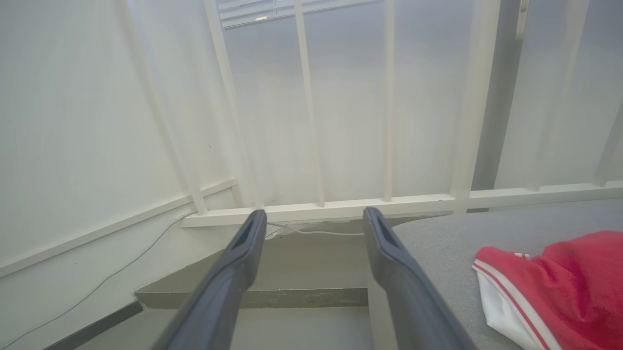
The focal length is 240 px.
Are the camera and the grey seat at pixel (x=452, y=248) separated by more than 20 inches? no
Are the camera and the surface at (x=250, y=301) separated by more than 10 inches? yes
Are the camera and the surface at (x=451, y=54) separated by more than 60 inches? no
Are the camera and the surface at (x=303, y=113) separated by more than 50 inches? no
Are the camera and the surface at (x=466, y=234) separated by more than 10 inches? yes
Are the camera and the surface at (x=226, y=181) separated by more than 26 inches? yes
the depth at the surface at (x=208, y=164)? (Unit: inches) 33.0
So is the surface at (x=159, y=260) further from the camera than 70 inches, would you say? no
